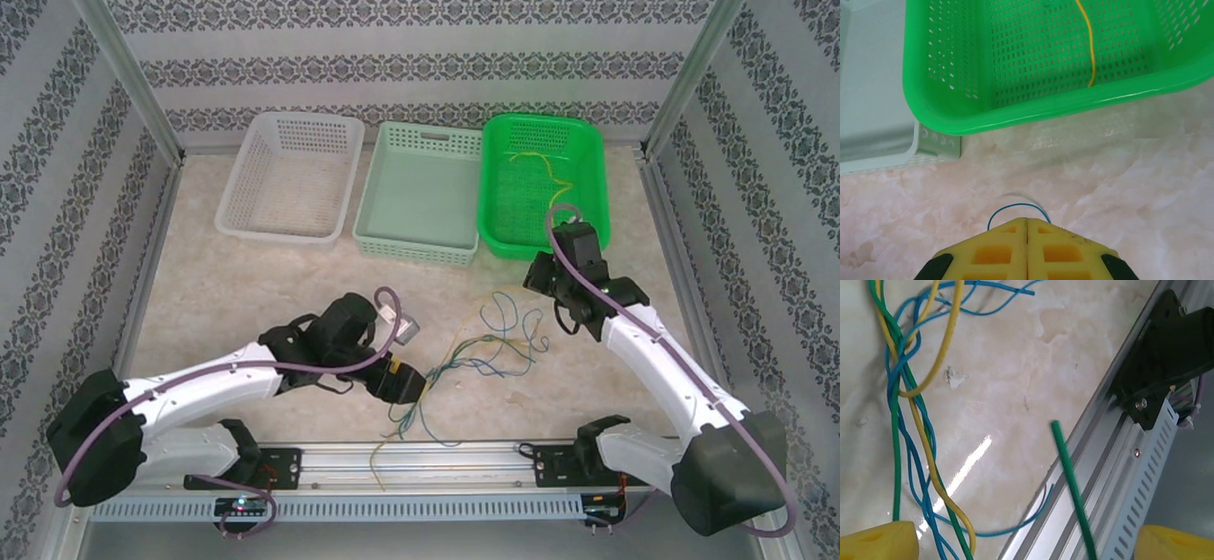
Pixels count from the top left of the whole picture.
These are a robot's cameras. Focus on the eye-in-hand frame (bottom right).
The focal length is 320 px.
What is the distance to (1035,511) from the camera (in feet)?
0.767

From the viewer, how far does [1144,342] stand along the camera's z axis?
1.141ft

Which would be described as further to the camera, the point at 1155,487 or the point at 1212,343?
the point at 1155,487

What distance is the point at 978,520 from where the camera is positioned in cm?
20.3

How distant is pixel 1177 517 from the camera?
0.360 metres

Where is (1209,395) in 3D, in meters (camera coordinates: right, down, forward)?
(0.266, -0.036, 0.458)

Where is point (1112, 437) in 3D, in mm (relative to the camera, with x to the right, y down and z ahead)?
(82, 17, 303)

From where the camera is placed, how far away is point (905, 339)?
184mm

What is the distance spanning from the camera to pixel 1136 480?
0.318 meters

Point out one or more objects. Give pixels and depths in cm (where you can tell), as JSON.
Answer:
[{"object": "rail", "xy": [1125, 493], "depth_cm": 30.4}, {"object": "cables", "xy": [917, 430]}]

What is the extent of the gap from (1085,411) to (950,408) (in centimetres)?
13.0

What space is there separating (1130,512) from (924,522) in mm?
205

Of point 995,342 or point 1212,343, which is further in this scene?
point 1212,343

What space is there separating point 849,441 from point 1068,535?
173mm

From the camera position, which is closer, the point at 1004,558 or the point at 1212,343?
the point at 1004,558

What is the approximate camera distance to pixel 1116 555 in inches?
11.17

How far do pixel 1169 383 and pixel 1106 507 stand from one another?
16.1cm

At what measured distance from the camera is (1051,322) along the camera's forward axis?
0.888 ft
